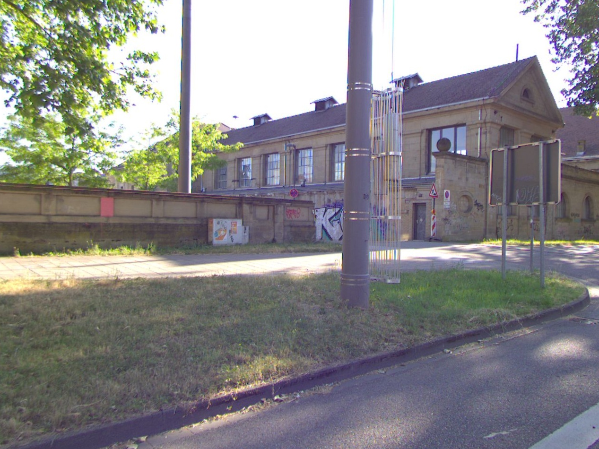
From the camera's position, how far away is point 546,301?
801 cm

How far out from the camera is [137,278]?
8.58 m

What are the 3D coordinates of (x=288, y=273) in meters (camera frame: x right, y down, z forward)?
(-0.23, 0.98, 9.70)

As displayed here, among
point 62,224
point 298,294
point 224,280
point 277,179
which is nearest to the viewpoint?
point 298,294

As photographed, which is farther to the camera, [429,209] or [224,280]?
[429,209]

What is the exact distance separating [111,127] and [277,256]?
1259 cm

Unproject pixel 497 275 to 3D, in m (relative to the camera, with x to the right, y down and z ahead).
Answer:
(4.16, 1.03, 9.99)

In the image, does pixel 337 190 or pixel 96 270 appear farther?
pixel 337 190

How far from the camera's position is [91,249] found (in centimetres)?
1231

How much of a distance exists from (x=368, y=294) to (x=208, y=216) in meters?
9.23

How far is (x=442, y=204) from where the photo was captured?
24406 mm

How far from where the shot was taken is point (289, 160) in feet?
133

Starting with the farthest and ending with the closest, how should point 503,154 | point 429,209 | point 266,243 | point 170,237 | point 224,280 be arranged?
point 429,209
point 266,243
point 170,237
point 503,154
point 224,280

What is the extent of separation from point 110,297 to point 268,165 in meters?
37.8

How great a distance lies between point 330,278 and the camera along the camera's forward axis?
8.99 meters

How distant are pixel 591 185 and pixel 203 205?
114 ft

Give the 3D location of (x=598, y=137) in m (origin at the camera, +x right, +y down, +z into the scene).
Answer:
(32.17, -9.05, 51.17)

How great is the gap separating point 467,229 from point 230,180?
91.3 ft

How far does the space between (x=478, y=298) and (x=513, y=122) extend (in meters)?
24.4

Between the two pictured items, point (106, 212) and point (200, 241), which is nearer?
point (106, 212)

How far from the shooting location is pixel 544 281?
938cm

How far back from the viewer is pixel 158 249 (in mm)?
13179

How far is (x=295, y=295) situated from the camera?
7.33m
